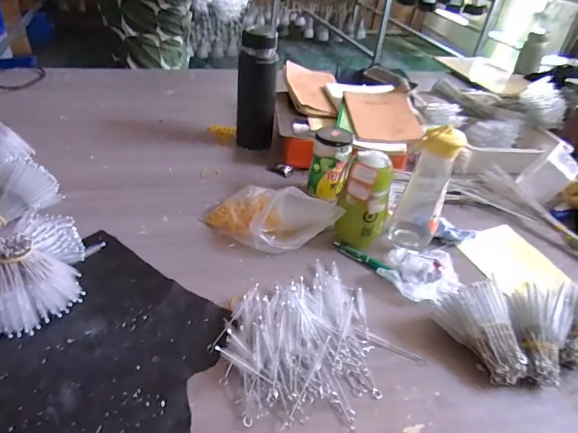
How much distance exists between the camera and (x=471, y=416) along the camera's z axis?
450mm

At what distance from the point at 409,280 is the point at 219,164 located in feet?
1.42

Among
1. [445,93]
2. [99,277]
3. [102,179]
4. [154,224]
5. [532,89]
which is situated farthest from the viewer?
[445,93]

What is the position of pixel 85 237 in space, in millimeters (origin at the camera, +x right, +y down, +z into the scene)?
(-307, 32, 603)

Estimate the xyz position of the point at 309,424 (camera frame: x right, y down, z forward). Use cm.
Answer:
(2.1, 21.8, 42.7)

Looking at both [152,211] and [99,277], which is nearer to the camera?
[99,277]

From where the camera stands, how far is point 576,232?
28.71 inches

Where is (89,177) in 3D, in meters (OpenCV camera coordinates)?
(-0.370, -0.073, 0.742)

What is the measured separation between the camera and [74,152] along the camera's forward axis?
79.2 centimetres

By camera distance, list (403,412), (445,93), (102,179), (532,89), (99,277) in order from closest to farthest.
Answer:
1. (403,412)
2. (99,277)
3. (102,179)
4. (532,89)
5. (445,93)

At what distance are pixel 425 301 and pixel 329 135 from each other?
0.31 metres

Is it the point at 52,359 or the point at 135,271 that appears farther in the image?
the point at 135,271

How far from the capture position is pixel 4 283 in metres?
0.44

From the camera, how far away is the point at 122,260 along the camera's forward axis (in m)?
0.59

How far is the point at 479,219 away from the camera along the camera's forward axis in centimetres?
77.1

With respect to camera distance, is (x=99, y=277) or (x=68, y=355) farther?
(x=99, y=277)

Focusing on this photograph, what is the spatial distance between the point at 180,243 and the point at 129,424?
0.28 m

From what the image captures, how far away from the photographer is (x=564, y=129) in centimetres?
96.9

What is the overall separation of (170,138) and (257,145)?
0.19 meters

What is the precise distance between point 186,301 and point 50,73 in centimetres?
91.6

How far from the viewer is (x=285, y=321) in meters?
0.47

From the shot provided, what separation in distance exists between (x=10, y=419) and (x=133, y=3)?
1.31 meters

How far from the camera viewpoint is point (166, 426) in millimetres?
409
